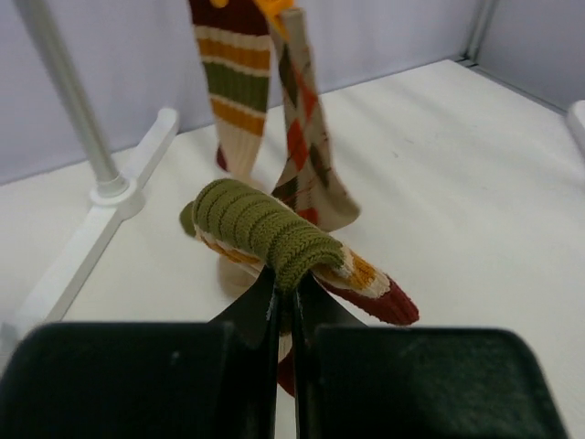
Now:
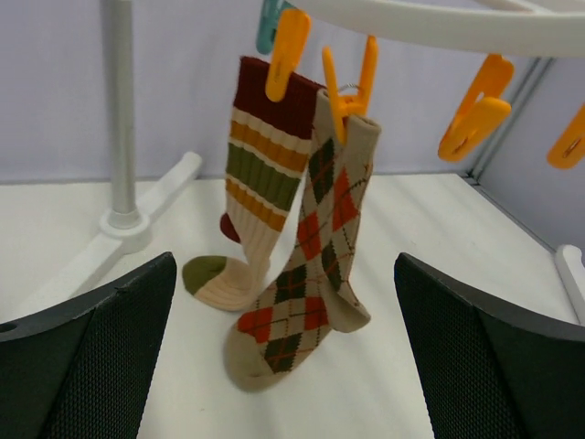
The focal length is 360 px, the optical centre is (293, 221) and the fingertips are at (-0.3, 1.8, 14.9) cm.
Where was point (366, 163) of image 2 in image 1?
[305, 46]
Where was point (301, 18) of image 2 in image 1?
out of view
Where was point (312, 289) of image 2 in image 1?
[302, 201]
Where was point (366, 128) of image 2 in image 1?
[292, 15]
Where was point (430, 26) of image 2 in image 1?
out of view
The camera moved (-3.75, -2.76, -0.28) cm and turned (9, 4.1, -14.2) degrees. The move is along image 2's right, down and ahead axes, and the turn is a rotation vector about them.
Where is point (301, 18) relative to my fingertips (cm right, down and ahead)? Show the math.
In image 1: out of view, so can't triangulate
Estimated depth ≈ 23.3 cm
Right of the camera = (x - centre x) × depth / focal length = (301 - 293) × 23.3 / 360 = 0.5 cm
Down from the camera = (y - centre y) × depth / focal length = (18 - 221) × 23.3 / 360 = -13.1 cm
From the fingertips = (right, down, depth) - fingertips = (0.5, -13.1, 23.3) - (-0.3, 1.8, 14.9) = (0.8, -14.9, 8.4) cm
If I closed now, would that point be between the fingertips? no
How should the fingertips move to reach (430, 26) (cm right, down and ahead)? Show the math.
In image 1: out of view, so can't triangulate
Estimated depth ≈ 15.8 cm
Right of the camera = (x - centre x) × depth / focal length = (430 - 293) × 15.8 / 360 = 6.0 cm
Down from the camera = (y - centre y) × depth / focal length = (26 - 221) × 15.8 / 360 = -8.6 cm
From the fingertips = (right, down, depth) - fingertips = (6.0, -8.6, 15.8) - (-0.3, 1.8, 14.9) = (6.3, -10.4, 0.9) cm
If I closed now, would that point be between the fingertips? no
